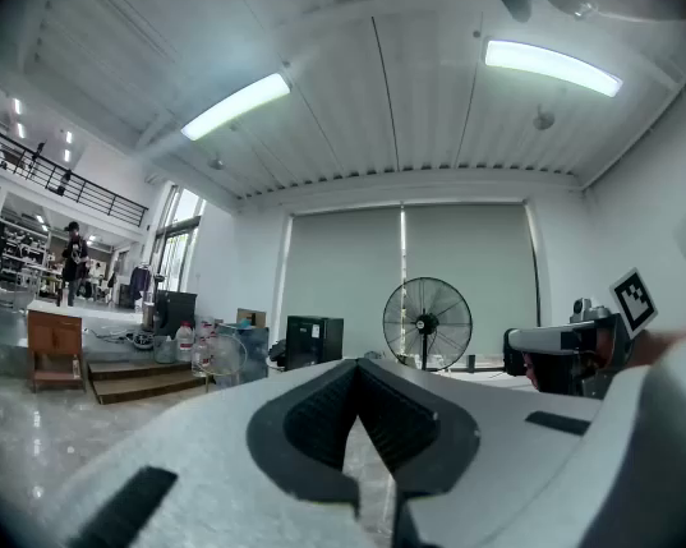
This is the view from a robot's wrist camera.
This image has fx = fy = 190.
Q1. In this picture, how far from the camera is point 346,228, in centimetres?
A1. 282.8 centimetres.

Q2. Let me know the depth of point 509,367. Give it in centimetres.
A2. 171.2 centimetres.

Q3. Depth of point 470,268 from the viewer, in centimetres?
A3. 217.6 centimetres.

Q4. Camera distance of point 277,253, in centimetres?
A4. 292.8 centimetres.

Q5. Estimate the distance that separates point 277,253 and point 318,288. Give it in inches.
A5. 33.6 inches.

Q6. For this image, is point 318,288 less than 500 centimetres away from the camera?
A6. Yes.

